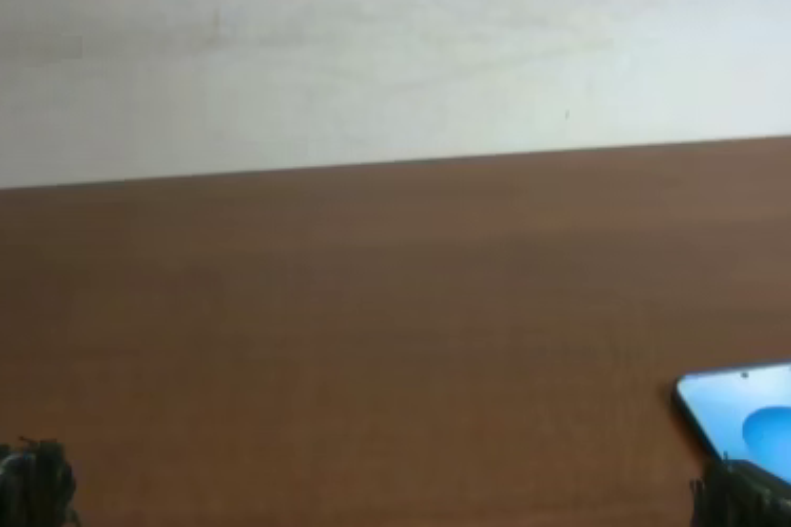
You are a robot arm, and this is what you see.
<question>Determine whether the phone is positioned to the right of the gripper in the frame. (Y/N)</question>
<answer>Y</answer>
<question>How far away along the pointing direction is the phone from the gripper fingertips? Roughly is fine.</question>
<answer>roughly 18 centimeters</answer>
